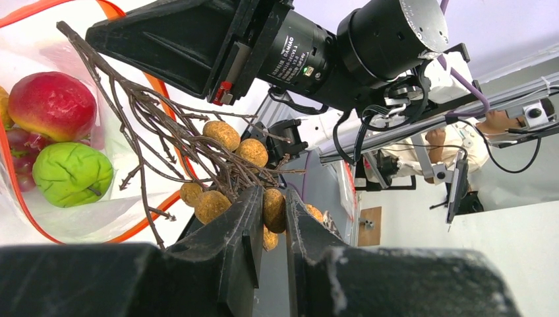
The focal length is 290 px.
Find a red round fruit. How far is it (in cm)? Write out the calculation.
Pixel: (51, 106)
Endpoints: (42, 133), (65, 74)
Span in pixels = sqrt((65 - 42)^2 + (133 - 74)^2) = 63 px
True span ≈ 6.6 cm
Depth = focal length * true span / span in pixels = 290 * 6.6 / 63 = 30.4 cm
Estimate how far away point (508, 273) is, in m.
2.139
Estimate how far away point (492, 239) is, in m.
2.307
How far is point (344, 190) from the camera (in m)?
1.016
